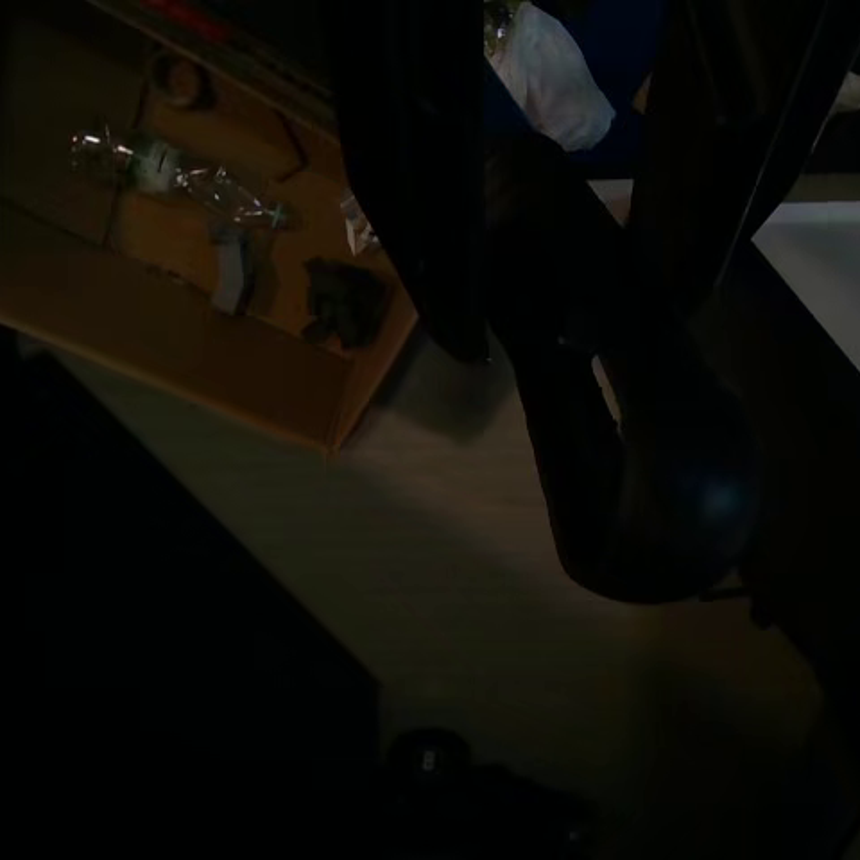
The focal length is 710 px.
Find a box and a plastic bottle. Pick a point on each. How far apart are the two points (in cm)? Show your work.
Box: at (86, 267), depth ≈ 66.8 cm
Plastic bottle: at (138, 160), depth ≈ 63.7 cm
Offset in the image plane ≈ 11.0 cm
Depth offset = 66.8 - 63.7 = 3.1 cm
Straight-line distance = sqrt(offset in the image plane^2 + depth offset^2) = sqrt(11.0^2 + 3.1^2) = 11.4 cm
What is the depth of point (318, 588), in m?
0.999
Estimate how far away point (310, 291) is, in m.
0.696
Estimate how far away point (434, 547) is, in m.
0.952
